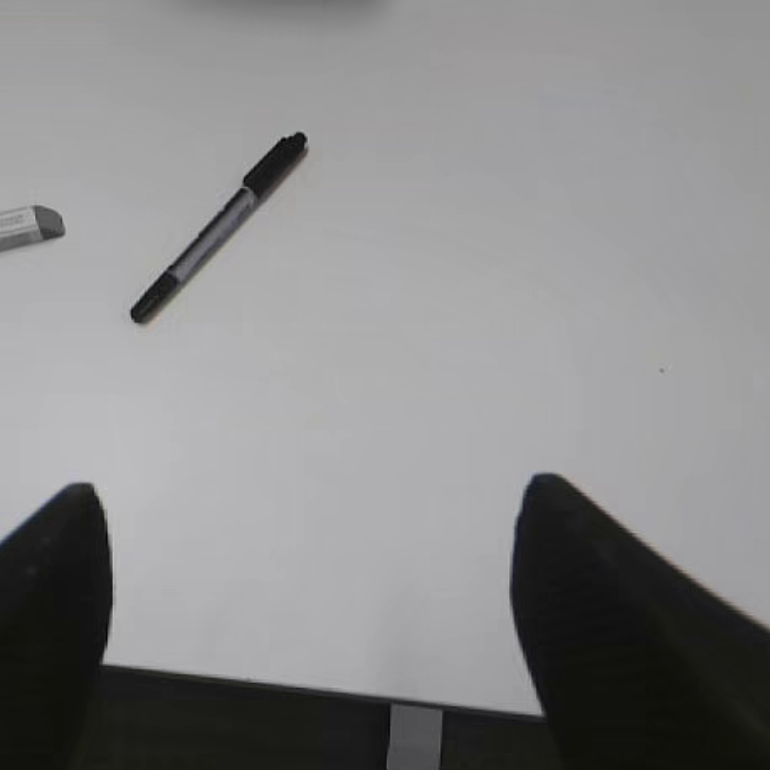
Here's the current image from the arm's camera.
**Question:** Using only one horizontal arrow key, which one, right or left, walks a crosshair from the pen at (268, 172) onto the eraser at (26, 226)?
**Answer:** Left

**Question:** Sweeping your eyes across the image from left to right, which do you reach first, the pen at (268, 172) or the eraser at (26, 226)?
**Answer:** The eraser

